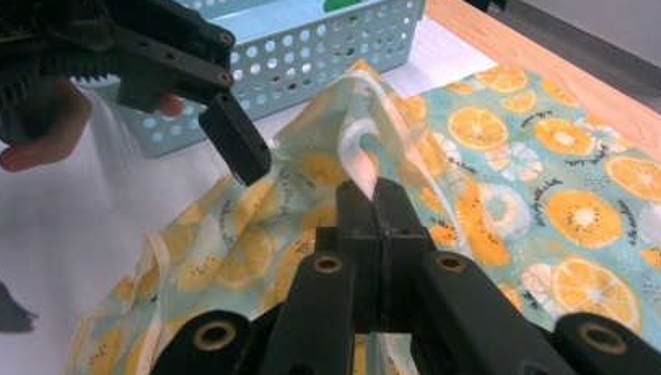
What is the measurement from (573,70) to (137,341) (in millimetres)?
477

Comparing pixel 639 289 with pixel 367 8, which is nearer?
pixel 639 289

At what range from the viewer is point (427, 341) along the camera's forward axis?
0.233ft

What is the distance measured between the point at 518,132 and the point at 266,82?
21.7 cm

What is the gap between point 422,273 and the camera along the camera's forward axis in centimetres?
7.1

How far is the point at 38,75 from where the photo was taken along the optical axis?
134 mm

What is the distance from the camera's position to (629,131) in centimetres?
33.0

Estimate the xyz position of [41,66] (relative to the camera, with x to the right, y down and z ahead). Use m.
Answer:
(-0.107, -0.045, 0.131)

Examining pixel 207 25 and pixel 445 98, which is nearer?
pixel 207 25

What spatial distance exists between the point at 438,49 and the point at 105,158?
342 millimetres

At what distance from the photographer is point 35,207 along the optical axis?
0.27 metres

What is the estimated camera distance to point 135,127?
263 millimetres

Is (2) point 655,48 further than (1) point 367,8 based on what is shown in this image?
Yes

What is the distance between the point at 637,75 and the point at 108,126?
1.72 meters

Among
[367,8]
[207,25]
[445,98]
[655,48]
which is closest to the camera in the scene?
[207,25]

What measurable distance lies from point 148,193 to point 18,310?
0.10 meters

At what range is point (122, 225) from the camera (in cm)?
25.9

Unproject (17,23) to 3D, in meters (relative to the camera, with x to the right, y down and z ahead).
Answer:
(-0.103, -0.054, 0.117)

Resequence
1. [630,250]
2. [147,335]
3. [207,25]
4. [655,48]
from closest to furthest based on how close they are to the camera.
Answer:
1. [207,25]
2. [147,335]
3. [630,250]
4. [655,48]

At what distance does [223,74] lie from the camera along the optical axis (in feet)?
0.53

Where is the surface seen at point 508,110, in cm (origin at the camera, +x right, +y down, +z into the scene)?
(16.0, -7.0, 31.5)

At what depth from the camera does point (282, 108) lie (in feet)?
1.05

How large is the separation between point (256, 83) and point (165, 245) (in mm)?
143
